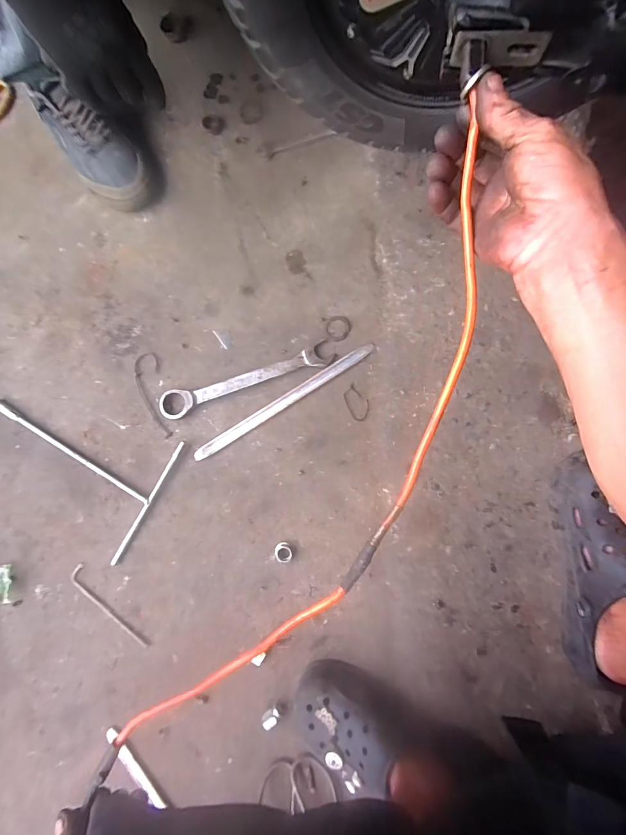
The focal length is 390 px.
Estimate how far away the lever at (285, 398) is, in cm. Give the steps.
Edges: (195, 459), (372, 346)
True span across the line of sight ≈ 29.7 cm
Apparent span = √((372 − 195)² + (459 − 346)²) = 210 px
Distance = focal length × true span ÷ apparent span = 390 × 29.7 ÷ 210 = 55.2 cm
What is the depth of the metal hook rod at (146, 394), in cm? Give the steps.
Edges: (148, 352), (166, 438)
True span across the line of sight ≈ 12.8 cm
Apparent span = √((166 − 148)² + (438 − 352)²) = 88 px
Distance = focal length × true span ÷ apparent span = 390 × 12.8 ÷ 88 = 56.7 cm
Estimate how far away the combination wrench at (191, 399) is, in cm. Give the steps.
Edges: (159, 410), (318, 356)
True span across the line of sight ≈ 23.8 cm
Apparent span = √((318 − 159)² + (410 − 356)²) = 168 px
Distance = focal length × true span ÷ apparent span = 390 × 23.8 ÷ 168 = 55.2 cm
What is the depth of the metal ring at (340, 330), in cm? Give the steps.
Edges: (338, 315), (338, 341)
True span across the line of sight ≈ 3.8 cm
Apparent span = 341 − 315 = 26 px
Distance = focal length × true span ÷ apparent span = 390 × 3.8 ÷ 26 = 57.0 cm
